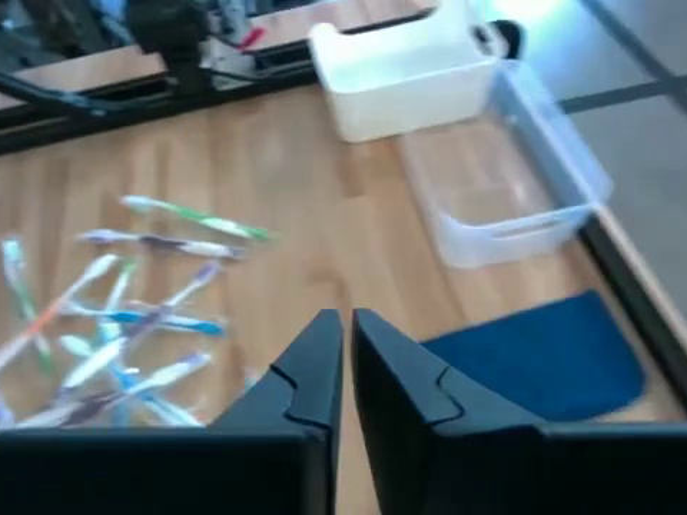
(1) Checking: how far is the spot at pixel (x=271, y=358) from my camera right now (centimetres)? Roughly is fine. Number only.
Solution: 42
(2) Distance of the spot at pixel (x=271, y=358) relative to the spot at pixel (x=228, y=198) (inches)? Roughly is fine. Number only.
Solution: 8
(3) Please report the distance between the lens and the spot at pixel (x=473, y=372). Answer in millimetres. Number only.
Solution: 400
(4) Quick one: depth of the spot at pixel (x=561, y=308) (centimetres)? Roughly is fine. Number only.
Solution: 43
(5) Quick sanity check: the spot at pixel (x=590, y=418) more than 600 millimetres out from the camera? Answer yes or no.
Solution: No
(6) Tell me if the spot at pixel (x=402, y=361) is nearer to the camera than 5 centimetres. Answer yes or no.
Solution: No
